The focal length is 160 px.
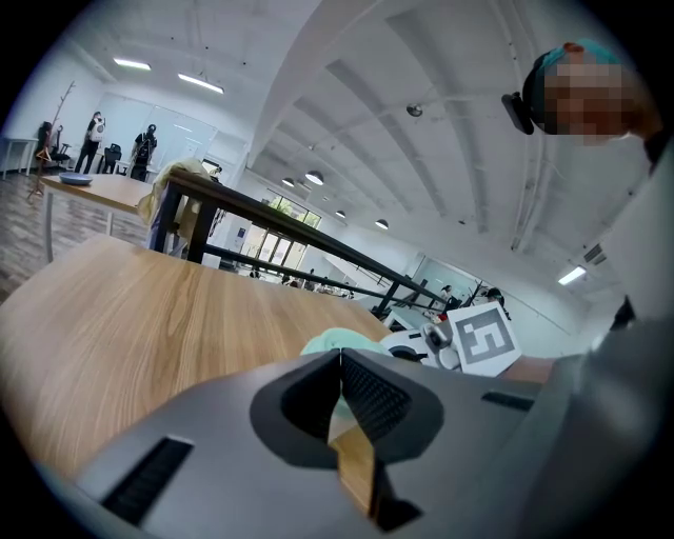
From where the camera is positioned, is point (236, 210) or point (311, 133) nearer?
point (236, 210)

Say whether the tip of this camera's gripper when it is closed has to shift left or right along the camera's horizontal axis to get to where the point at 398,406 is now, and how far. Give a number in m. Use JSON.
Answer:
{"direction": "right", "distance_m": 0.019}

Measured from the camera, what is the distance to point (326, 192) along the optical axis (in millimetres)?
6229

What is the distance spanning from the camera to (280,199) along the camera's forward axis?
5990 mm

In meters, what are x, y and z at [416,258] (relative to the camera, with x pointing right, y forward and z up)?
(2.931, 5.463, 0.427)

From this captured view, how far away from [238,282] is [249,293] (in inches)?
2.45

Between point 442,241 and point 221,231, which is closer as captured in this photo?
point 221,231

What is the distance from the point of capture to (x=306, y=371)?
0.075 m

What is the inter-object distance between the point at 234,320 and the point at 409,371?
0.367 metres

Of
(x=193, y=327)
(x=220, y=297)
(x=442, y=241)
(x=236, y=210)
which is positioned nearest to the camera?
(x=193, y=327)

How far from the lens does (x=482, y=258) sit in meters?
3.838

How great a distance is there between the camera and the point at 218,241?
240.6cm

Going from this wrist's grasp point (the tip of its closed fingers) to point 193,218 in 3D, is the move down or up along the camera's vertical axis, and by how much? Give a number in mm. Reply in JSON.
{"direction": "up", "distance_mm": 238}

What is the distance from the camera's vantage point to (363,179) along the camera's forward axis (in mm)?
4810

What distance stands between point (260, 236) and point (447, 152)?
248.21 inches

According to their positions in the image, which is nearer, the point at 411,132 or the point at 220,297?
the point at 220,297

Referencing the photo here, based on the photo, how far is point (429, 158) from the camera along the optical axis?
276.3 cm

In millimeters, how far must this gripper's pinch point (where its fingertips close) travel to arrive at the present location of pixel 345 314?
572

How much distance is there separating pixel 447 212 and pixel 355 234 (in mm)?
3701

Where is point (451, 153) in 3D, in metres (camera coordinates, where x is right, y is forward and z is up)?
(2.195, 2.234, 2.248)

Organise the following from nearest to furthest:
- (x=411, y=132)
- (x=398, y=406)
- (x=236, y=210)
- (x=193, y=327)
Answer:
(x=398, y=406) → (x=193, y=327) → (x=236, y=210) → (x=411, y=132)

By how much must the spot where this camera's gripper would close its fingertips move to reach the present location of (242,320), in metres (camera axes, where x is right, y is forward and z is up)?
(-0.225, 0.216, -0.064)

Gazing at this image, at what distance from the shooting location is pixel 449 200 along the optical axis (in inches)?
145.60

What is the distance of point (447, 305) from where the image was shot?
2217mm

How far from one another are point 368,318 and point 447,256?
17.072 feet

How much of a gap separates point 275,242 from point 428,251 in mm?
5686

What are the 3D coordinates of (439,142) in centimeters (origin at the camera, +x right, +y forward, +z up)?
(192.7, 217.9, 239.3)
